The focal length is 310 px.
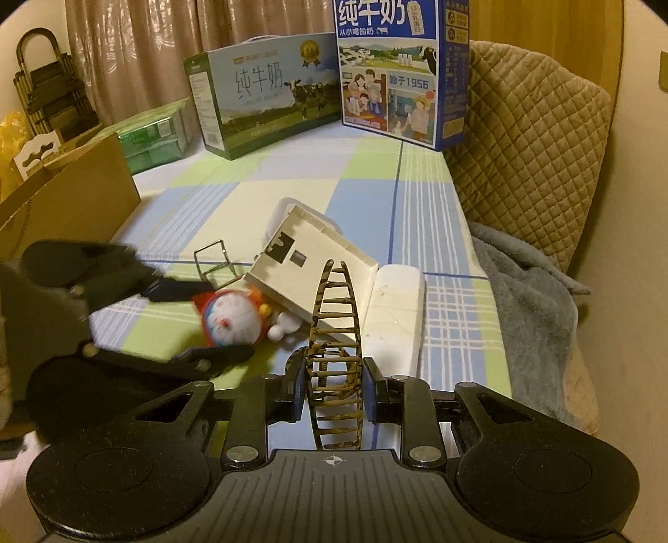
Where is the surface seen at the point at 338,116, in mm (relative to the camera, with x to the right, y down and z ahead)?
(10, -365, 594)

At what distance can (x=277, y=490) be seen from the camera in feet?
0.15

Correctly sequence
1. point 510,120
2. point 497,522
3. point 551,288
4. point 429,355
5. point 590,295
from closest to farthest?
point 497,522, point 429,355, point 510,120, point 551,288, point 590,295

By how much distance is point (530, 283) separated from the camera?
1.793 ft

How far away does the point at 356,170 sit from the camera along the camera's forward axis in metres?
0.42

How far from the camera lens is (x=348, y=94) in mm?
510

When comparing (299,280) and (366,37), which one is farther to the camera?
(366,37)

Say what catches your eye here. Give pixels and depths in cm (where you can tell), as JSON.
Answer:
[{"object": "white box", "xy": [308, 272], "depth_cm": 23.4}, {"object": "quilted cushion", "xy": [530, 138], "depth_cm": 48.0}, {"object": "cardboard box", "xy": [70, 188]}, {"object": "bent wire stand", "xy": [214, 263]}, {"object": "blue milk carton", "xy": [401, 71], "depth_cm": 40.2}]

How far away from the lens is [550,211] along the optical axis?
560 millimetres

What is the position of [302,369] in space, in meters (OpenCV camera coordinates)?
(-0.012, 0.031, 0.117)

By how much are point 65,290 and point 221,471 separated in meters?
0.15

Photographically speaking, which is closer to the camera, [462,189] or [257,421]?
[257,421]

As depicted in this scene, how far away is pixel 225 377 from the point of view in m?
0.21

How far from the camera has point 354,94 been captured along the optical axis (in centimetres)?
50.1

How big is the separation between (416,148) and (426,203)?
0.579 ft

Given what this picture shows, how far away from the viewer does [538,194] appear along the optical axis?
54.5cm

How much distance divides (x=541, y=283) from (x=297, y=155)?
1.736 ft

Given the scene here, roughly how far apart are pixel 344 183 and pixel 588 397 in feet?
2.03
